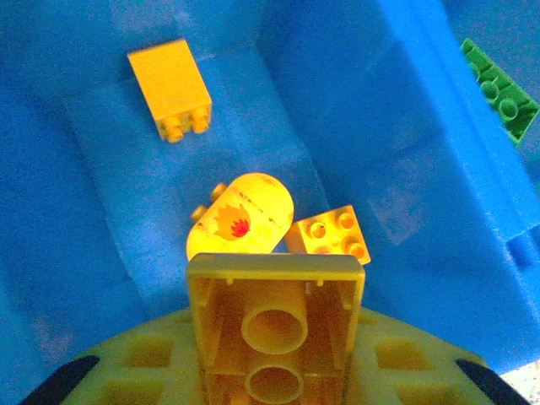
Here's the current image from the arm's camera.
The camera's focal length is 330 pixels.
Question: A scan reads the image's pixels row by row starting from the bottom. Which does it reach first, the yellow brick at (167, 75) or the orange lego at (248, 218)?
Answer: The orange lego.

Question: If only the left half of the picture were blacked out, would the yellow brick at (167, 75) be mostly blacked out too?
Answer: Yes.

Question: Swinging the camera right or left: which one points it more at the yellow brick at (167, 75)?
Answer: Left.

